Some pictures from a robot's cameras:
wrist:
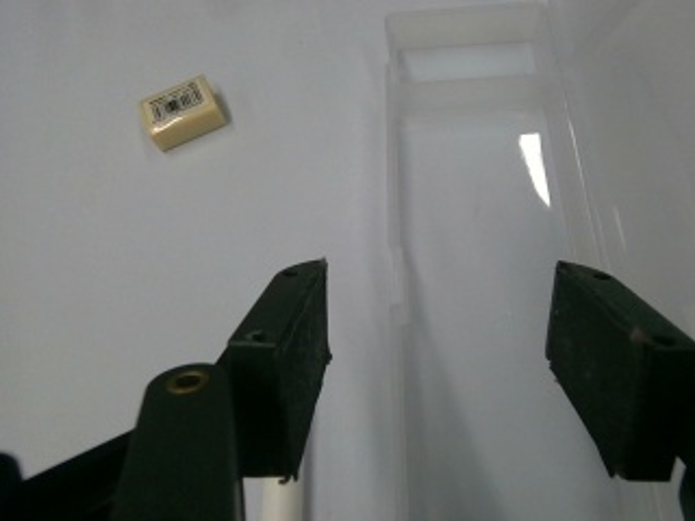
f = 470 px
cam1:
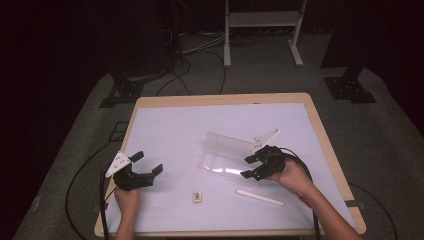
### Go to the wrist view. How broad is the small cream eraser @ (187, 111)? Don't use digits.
Three centimetres

